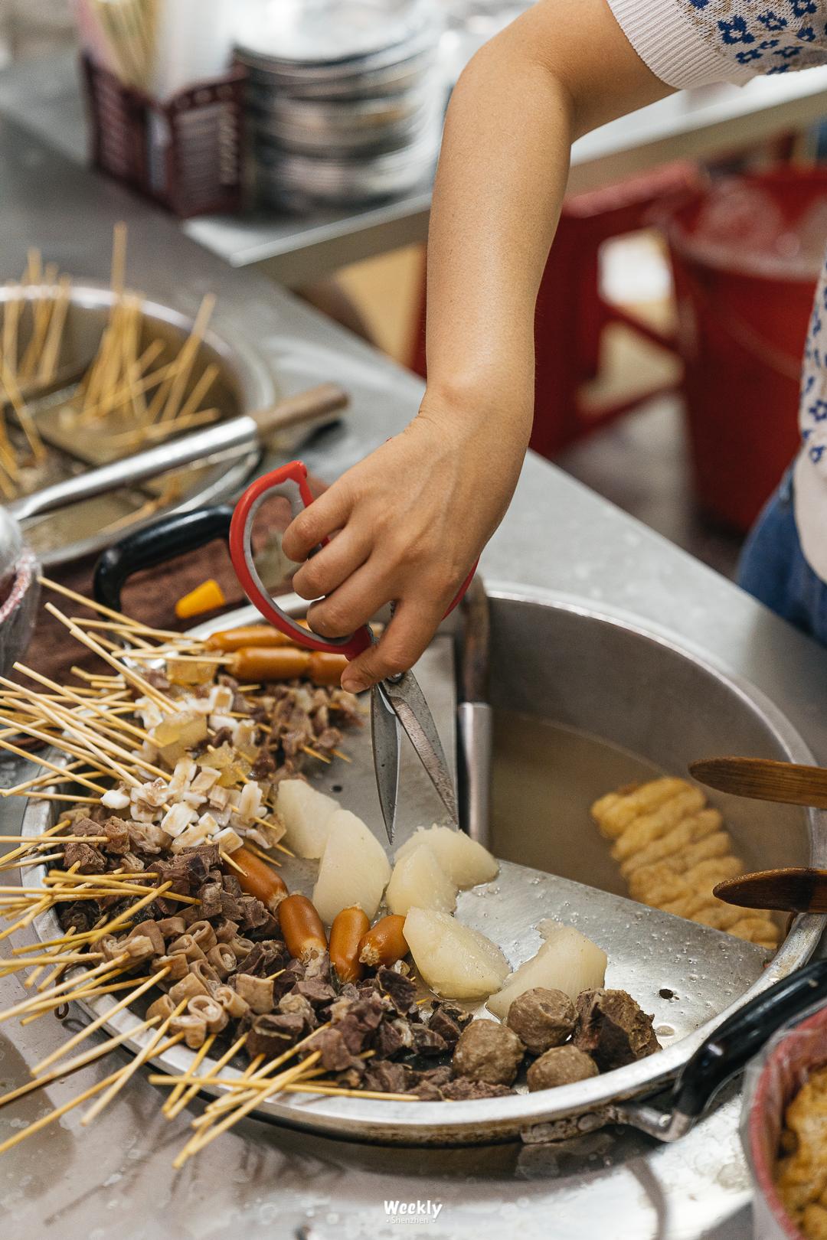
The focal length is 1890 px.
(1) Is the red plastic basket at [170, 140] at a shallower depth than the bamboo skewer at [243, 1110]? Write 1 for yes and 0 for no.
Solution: 0
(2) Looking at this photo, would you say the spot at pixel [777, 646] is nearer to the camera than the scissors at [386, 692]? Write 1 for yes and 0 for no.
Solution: 0
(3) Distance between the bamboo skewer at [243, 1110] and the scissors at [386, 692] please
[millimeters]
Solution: 238 millimeters
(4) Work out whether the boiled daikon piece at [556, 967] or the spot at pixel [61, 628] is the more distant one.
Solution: The spot at pixel [61, 628], I'd say.
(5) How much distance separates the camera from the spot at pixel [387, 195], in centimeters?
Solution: 172.5 centimeters.
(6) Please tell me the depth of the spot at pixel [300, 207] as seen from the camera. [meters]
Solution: About 1.708 meters.
